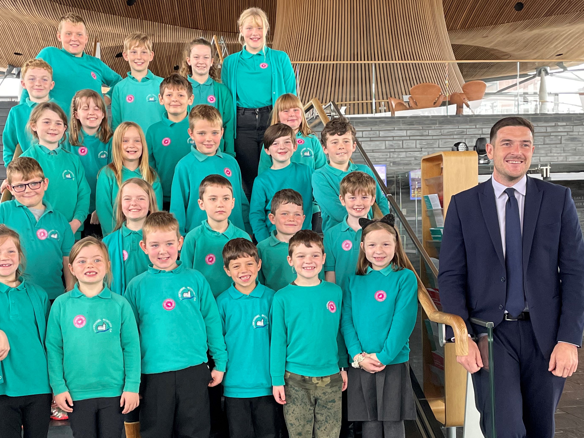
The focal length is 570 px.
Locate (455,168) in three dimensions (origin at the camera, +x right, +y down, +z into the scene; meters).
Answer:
(0.91, -0.28, 3.22)

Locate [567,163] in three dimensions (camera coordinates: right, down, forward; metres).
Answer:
(4.12, -0.83, 8.64)

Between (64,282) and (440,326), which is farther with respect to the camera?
(64,282)

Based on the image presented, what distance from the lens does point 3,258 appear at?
8.80ft

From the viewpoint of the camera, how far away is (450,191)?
3227mm

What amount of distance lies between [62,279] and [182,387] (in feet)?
3.65

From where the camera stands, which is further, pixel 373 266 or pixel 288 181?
pixel 288 181

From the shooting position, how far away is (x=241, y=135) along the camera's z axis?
4.57 meters

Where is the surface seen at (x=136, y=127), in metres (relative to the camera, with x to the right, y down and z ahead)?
(-0.98, -0.58, 3.62)

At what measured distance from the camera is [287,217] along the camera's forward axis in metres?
3.34

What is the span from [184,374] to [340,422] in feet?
2.69

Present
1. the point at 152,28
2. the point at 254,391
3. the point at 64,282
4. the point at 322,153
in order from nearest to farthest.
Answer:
the point at 254,391
the point at 64,282
the point at 322,153
the point at 152,28

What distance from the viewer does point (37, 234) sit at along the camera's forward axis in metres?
3.19

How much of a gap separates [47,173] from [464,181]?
254 cm

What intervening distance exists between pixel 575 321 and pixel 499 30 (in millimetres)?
18027

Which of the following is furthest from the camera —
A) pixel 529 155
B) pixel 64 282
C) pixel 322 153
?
pixel 322 153

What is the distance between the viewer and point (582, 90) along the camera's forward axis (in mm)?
9837

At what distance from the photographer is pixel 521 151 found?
2360 mm

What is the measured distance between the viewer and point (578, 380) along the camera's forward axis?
4942 millimetres

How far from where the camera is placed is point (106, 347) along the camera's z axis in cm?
267

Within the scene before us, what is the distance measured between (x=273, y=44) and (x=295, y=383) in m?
11.8

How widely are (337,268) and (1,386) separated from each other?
1.83 metres

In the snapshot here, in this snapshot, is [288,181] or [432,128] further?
[432,128]
